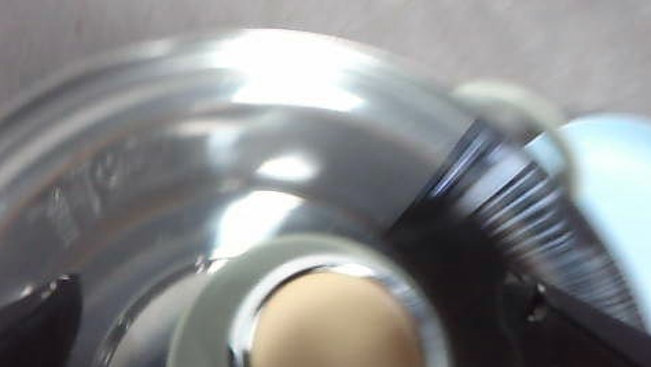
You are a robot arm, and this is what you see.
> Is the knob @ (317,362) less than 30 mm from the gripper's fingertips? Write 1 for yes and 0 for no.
1
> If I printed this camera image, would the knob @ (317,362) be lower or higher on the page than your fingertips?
lower
